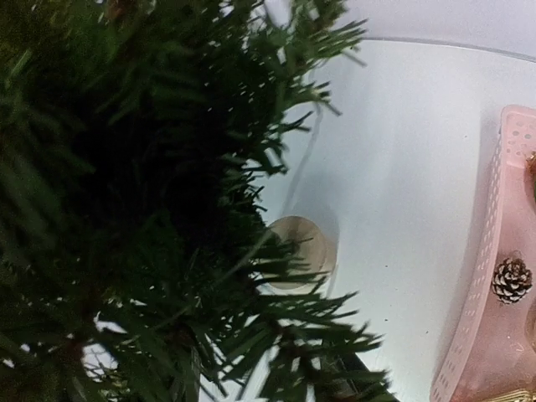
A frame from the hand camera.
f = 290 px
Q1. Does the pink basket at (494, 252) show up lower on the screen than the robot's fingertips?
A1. No.

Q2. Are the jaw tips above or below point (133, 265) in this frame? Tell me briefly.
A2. In the frame, the jaw tips are below point (133, 265).

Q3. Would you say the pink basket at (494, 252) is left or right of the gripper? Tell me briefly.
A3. Should be right.

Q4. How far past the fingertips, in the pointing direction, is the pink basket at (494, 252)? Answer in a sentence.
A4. It's 0.068 metres.

